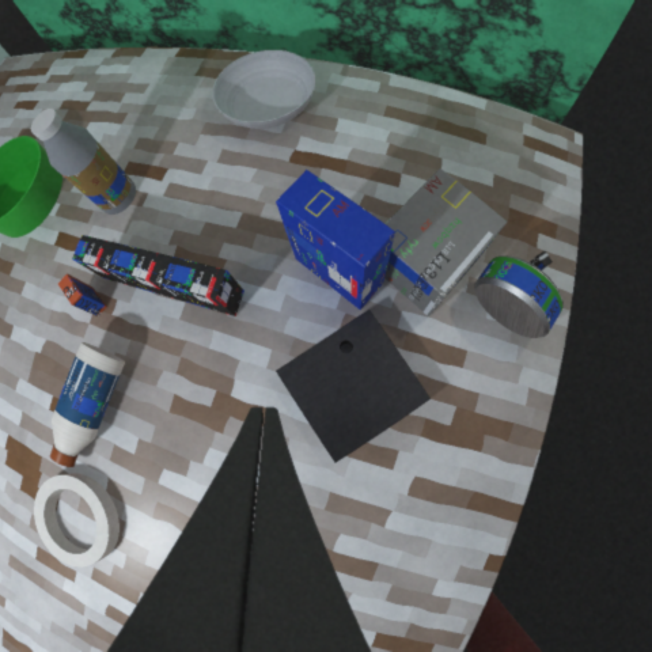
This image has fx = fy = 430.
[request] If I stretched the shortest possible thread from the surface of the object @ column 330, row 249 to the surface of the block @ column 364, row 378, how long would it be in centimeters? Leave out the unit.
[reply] 0.7
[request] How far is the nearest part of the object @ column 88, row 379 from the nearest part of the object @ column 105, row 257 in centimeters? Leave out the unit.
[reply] 7.7
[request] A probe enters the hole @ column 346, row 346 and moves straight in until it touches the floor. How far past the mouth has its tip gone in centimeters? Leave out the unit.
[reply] 1.9
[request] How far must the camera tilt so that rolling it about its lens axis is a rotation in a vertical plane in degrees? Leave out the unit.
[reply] 78
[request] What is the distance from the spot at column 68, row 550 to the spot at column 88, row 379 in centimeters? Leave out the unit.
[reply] 20.5
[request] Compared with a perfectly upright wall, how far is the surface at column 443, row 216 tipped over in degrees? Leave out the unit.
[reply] 90
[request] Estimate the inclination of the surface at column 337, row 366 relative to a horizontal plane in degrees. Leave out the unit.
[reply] 0
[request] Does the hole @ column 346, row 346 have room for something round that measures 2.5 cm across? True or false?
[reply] False
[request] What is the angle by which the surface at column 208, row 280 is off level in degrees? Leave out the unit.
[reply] 0
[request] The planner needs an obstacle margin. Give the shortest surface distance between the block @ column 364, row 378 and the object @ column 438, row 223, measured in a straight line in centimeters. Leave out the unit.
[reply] 3.9
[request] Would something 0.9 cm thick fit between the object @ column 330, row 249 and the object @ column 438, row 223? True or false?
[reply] False
